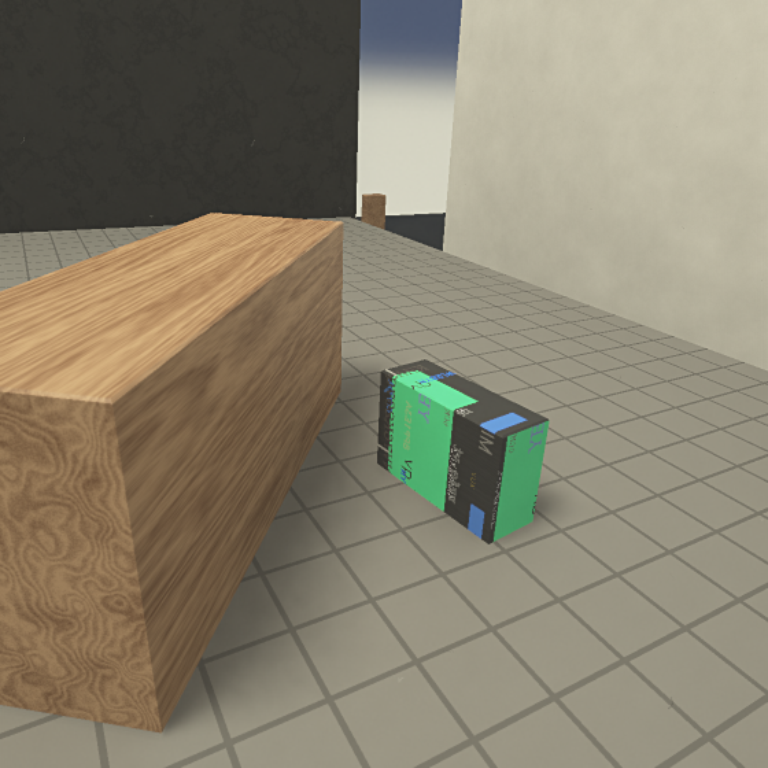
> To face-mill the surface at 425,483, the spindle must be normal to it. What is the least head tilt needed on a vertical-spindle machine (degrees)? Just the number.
90
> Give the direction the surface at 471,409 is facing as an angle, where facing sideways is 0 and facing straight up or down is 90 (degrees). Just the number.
89
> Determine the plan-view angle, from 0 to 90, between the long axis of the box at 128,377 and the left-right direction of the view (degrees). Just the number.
81
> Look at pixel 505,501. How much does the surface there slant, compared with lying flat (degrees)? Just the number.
90
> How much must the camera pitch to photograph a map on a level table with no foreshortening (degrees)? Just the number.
66
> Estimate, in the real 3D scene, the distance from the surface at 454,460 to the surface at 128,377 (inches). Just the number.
6
